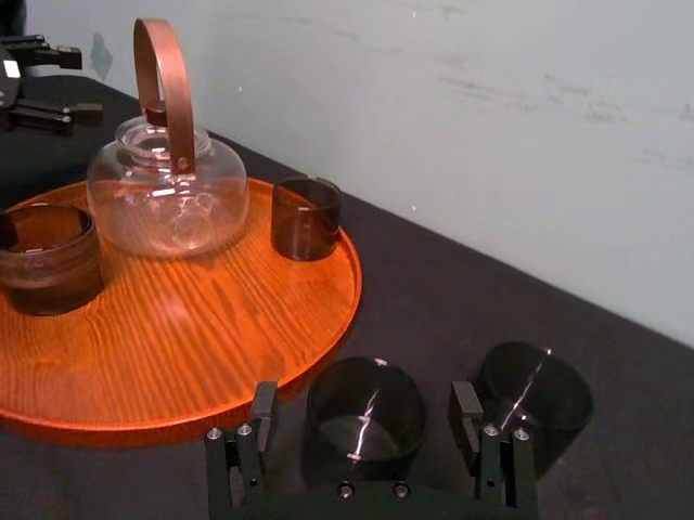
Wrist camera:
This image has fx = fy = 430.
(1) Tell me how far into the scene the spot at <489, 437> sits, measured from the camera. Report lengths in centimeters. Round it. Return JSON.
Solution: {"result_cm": 15}
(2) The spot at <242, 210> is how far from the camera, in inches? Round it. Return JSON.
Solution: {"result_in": 16}
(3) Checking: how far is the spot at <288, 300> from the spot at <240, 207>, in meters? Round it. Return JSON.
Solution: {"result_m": 0.11}
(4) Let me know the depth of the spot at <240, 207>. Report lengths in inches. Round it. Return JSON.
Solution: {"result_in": 16}
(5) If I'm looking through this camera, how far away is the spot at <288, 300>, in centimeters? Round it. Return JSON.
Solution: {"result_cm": 36}
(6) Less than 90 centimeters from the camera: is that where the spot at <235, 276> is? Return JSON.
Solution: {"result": true}
